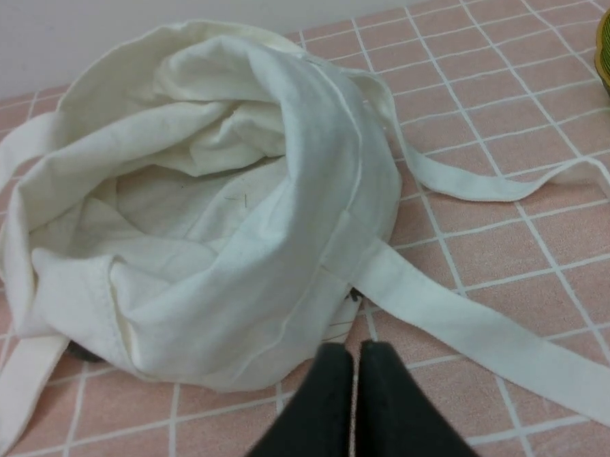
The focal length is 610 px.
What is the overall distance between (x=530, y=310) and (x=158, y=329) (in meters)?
0.170

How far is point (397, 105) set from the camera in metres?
0.434

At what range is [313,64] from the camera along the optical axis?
0.273m

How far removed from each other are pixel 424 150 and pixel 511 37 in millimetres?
156

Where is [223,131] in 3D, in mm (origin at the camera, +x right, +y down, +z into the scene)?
(-47, -56, 360)

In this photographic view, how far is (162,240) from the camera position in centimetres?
34.4

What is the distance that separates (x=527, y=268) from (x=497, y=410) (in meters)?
0.084

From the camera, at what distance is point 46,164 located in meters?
0.304

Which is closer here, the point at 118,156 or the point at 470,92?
the point at 118,156

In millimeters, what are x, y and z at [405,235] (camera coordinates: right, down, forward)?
(55, 4, 335)

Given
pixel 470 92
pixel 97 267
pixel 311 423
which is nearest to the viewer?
pixel 311 423

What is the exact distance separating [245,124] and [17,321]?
6.23 inches

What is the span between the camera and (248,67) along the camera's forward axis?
29.2 centimetres

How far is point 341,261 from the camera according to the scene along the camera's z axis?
10.23 inches

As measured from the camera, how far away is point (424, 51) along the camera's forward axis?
18.99 inches

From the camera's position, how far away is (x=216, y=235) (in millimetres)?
355

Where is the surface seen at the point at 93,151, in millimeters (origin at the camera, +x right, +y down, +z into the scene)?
(-109, -40, 326)

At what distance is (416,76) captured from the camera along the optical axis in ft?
1.501

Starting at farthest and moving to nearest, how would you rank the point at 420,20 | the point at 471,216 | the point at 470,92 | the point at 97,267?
the point at 420,20, the point at 470,92, the point at 471,216, the point at 97,267

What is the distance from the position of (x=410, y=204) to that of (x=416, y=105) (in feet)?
0.352

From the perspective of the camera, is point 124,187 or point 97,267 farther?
point 124,187

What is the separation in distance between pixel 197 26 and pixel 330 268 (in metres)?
0.148
